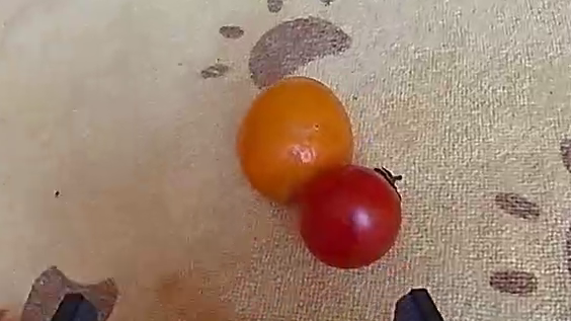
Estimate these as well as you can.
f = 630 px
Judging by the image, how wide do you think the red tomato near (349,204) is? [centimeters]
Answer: The red tomato near (349,204): about 2.8 cm.
